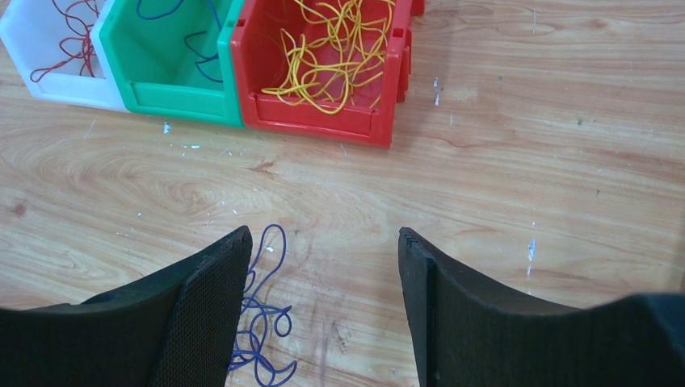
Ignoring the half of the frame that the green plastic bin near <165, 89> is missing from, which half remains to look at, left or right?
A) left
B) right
A)
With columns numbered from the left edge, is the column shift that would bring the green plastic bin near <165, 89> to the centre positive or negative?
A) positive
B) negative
A)
